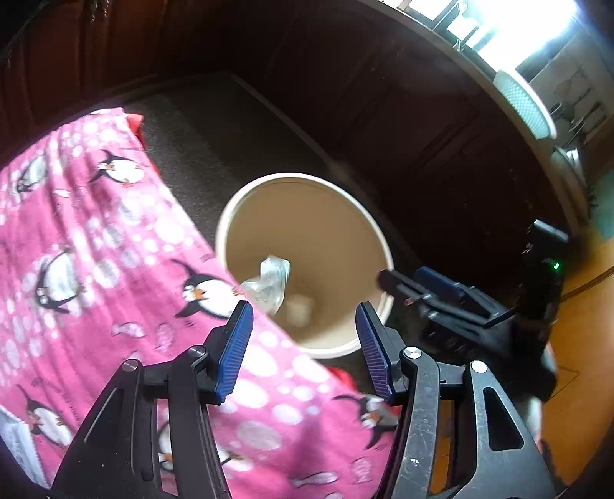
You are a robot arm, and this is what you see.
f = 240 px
Question: Pixel (x=455, y=171) and pixel (x=242, y=325): which one is nearer to the camera?
Answer: Pixel (x=242, y=325) is closer to the camera.

Question: Where in the image do you see the cream bucket, and how far from the camera (in centimetres)? If something is missing from the image, reply "unknown".
Answer: (x=368, y=226), 39.5 cm

